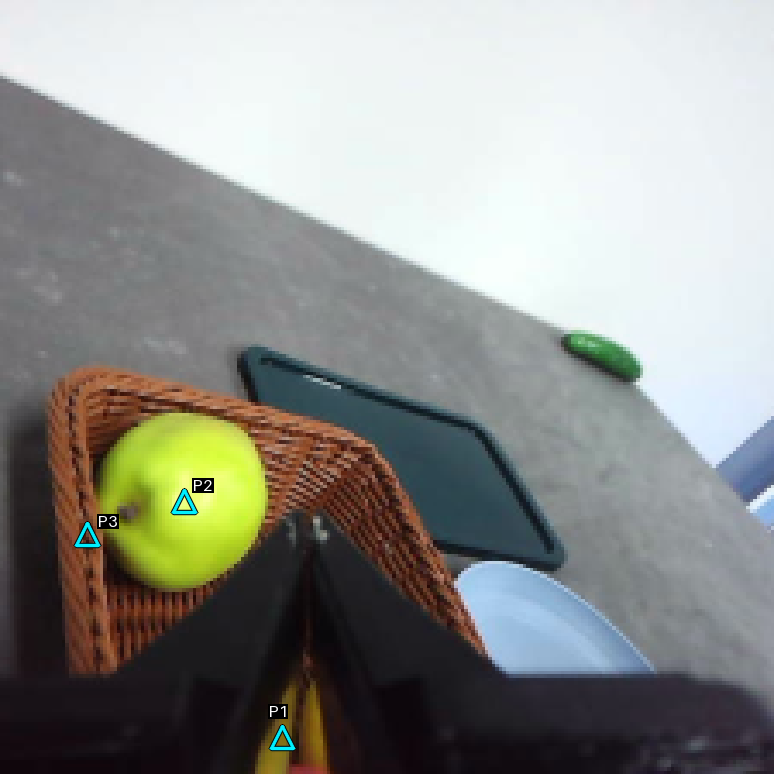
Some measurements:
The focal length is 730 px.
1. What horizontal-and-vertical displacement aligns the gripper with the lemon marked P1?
4mm left and 11mm down.
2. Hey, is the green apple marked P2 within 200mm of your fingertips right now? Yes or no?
Yes.
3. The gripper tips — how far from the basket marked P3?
Approx. 154mm.
